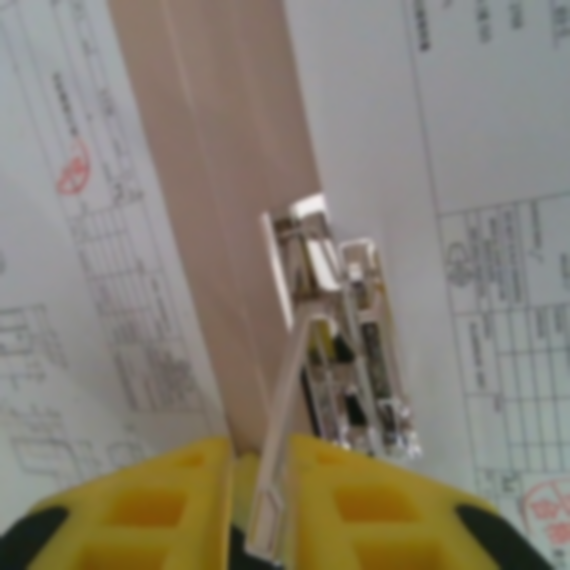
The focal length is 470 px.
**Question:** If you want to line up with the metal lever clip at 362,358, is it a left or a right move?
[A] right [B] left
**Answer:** [A]

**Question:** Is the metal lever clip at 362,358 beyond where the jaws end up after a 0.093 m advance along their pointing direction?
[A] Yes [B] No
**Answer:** [B]

